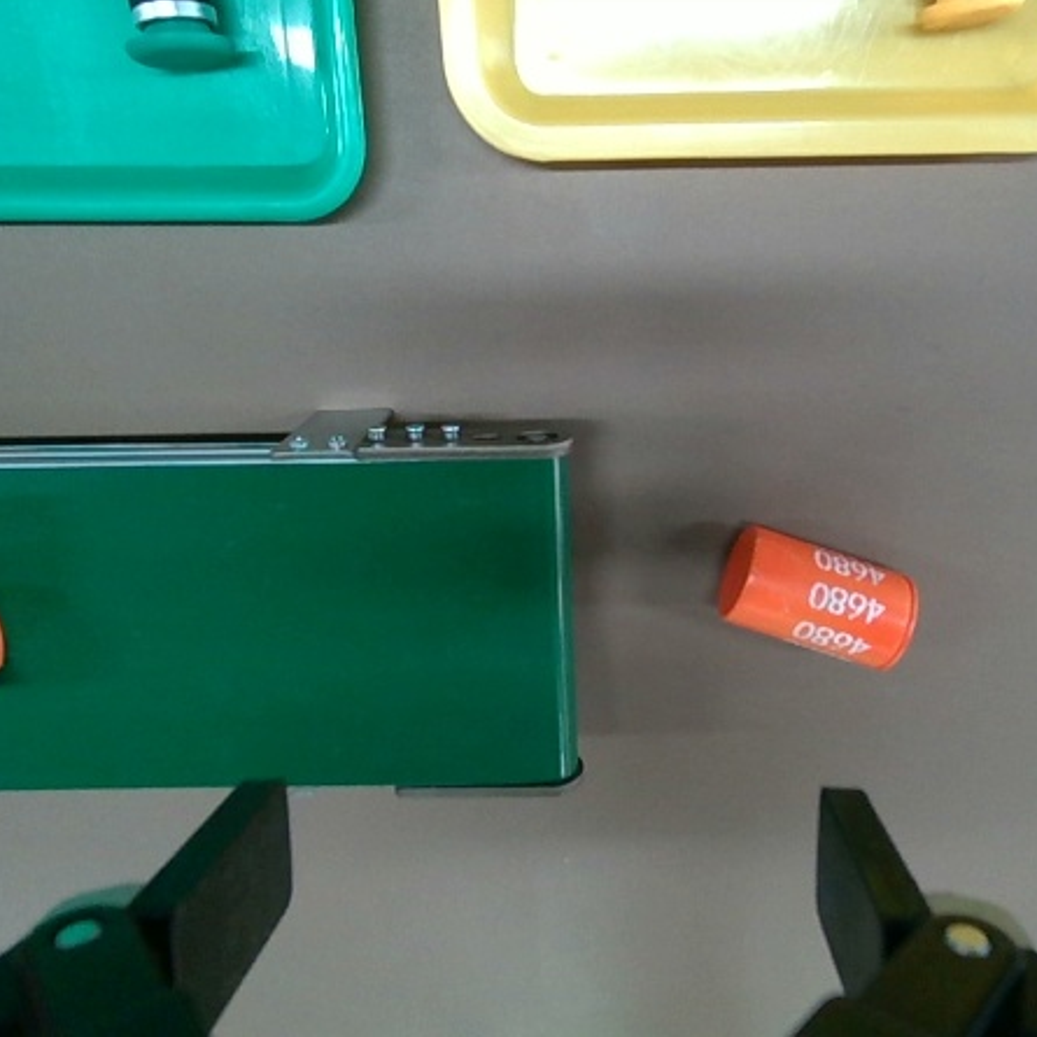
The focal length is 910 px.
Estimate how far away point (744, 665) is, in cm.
45.2
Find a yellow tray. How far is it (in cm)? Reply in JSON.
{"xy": [602, 36], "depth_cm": 35.7}
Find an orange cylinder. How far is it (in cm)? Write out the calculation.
Location: (788, 588)
Opposite edges: (728, 568), (911, 629)
Size in the image = sqrt((911 - 728)^2 + (629 - 568)^2) = 193 px
True size ≈ 8.6 cm
Depth = focal length * true size / size in the image = 910 * 8.6 / 193 = 40.5 cm
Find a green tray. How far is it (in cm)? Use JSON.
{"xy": [229, 611], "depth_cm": 36.6}
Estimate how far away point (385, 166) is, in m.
0.38
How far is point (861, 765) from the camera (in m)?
0.47
